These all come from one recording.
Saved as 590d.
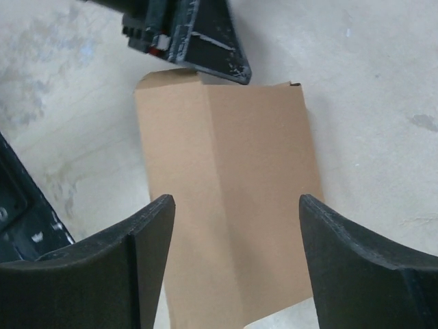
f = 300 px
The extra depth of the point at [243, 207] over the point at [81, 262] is 14.7 cm.
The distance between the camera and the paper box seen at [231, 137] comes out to 21.8 cm.
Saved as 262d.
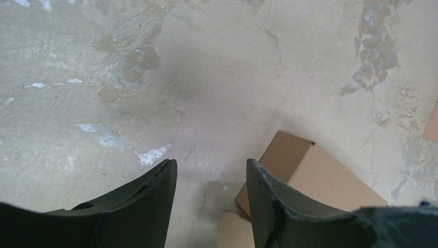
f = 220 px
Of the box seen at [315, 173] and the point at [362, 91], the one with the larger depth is the point at [362, 91].
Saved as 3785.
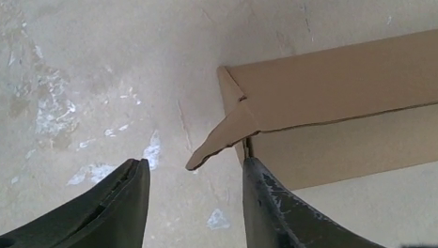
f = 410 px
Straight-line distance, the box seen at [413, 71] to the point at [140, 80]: 16.7 cm.
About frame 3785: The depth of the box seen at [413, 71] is 19.9 cm.
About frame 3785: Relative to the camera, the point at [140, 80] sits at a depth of 27.3 cm.
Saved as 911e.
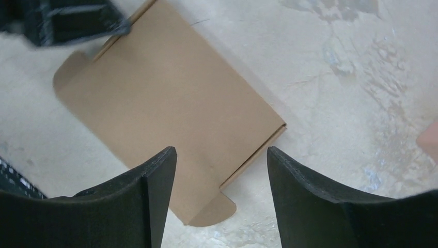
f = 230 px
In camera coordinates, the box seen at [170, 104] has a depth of 22.6 cm.
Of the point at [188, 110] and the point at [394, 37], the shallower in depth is the point at [188, 110].
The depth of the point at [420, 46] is 26.8 cm.
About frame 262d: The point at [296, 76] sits 24.2 cm from the camera.
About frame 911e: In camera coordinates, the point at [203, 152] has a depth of 22.7 cm.
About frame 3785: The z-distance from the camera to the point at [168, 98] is 27.8 cm.
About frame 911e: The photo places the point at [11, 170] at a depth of 26.4 cm.
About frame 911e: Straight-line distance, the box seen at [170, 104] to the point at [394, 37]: 27.6 cm.
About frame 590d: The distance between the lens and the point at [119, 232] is 9.8 cm.
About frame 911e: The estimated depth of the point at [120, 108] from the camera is 23.1 cm.
